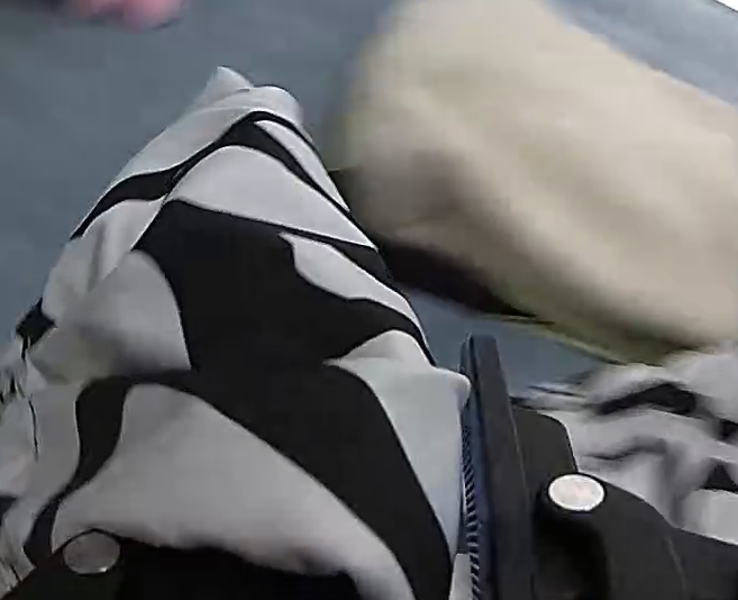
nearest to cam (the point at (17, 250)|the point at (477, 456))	point at (477, 456)
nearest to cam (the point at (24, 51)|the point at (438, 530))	point at (438, 530)
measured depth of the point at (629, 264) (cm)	38.7
